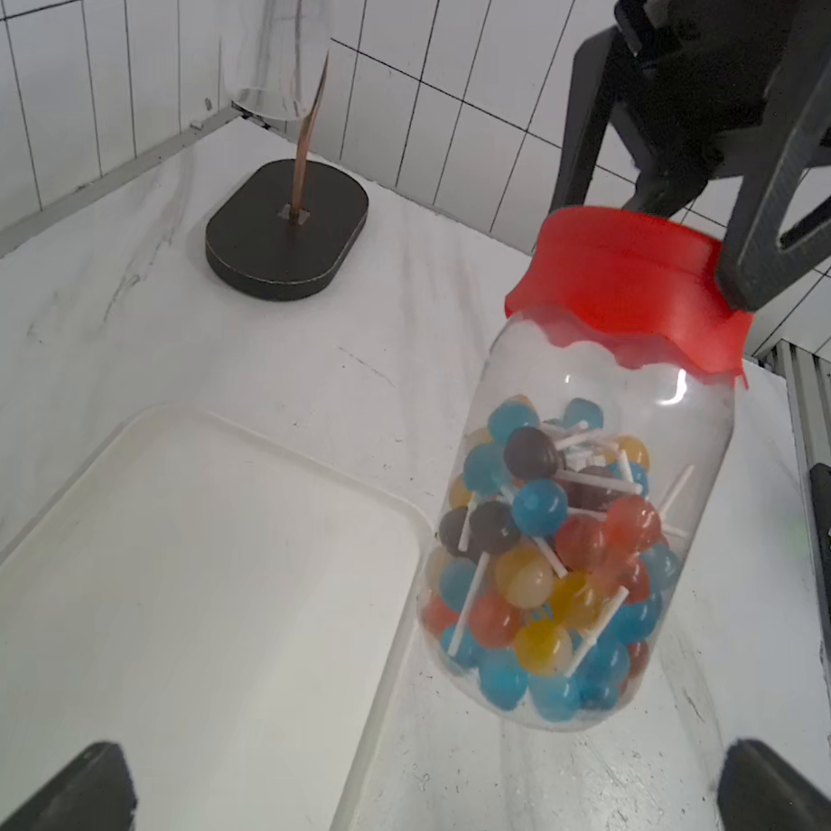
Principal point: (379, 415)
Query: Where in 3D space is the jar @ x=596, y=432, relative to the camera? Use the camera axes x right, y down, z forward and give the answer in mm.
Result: (47, 2, 157)
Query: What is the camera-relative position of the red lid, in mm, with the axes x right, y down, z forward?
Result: (53, -38, 156)
